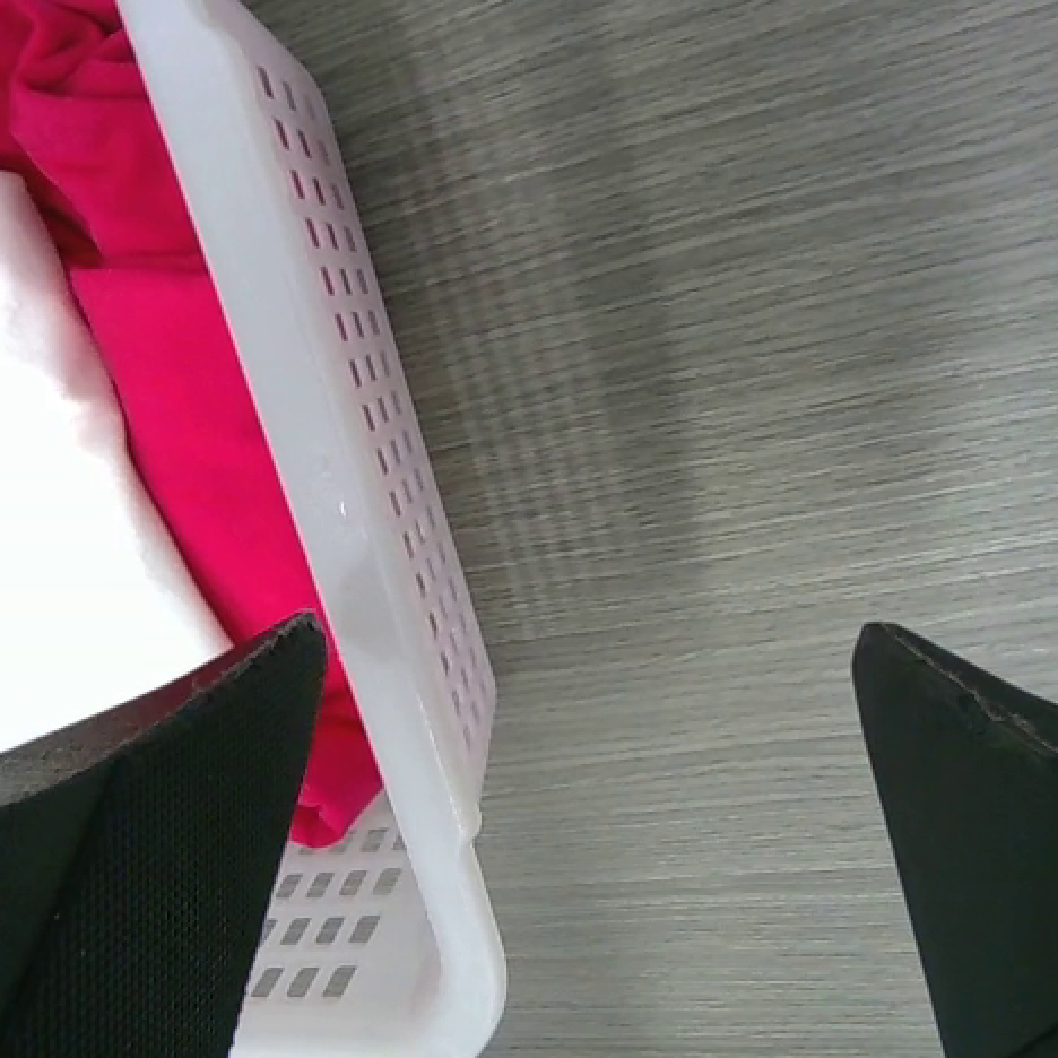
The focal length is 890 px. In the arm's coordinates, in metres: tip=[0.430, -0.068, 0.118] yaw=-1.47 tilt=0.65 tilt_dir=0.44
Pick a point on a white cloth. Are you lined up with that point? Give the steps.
White cloth: at (44, 595)
Going straight down, the gripper lands at: (691, 497)
Gap right in the picture ≈ -0.153 m
Gap up in the picture ≈ -0.018 m
Picture right, in the arm's axes = (cos(yaw), sin(yaw)) = (cos(-1.47), sin(-1.47)) = (0.101, -0.995)
Picture up, in the arm's axes = (-sin(yaw), cos(yaw)) = (0.995, 0.101)
Move = gap right * picture right + gap up * picture up = -0.153 * (0.101, -0.995) + (-0.018) * (0.995, 0.101) = (-0.033, 0.150) m
Goal = tip + move = (0.430, -0.068) + (-0.033, 0.150) = (0.397, 0.082) m
Length of the move = sqrt((-0.033)^2 + 0.150^2) = 0.154 m
Lined up (within 0.02 m)? 0.154 >= 0.02, so no
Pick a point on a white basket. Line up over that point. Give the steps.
White basket: at (380, 957)
Going straight down, the gripper lands at: (691, 497)
Gap right in the picture ≈ -0.059 m
Gap up in the picture ≈ -0.094 m
Picture right, in the arm's axes = (cos(yaw), sin(yaw)) = (cos(-1.47), sin(-1.47)) = (0.101, -0.995)
Picture up, in the arm's axes = (-sin(yaw), cos(yaw)) = (0.995, 0.101)
Move = gap right * picture right + gap up * picture up = -0.059 * (0.101, -0.995) + (-0.094) * (0.995, 0.101) = (-0.099, 0.049) m
Goal = tip + move = (0.430, -0.068) + (-0.099, 0.049) = (0.331, -0.019) m
Length of the move = sqrt((-0.099)^2 + 0.049^2) = 0.110 m
Lined up before moving (within 0.02 m)? 0.110 >= 0.02, so no
